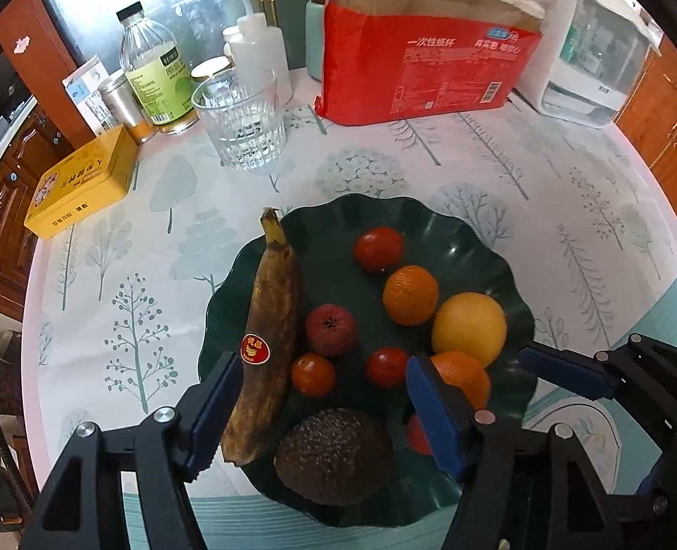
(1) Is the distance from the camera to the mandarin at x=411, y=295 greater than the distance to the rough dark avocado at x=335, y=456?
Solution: Yep
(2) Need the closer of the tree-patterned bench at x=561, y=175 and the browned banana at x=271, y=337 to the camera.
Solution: The browned banana
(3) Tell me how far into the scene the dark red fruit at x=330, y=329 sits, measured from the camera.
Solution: Around 7.0 in
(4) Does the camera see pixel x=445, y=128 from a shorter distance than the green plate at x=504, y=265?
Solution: Nope
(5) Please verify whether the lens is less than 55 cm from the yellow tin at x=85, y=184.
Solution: Yep
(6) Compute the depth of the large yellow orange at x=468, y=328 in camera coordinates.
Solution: Around 6.5 in
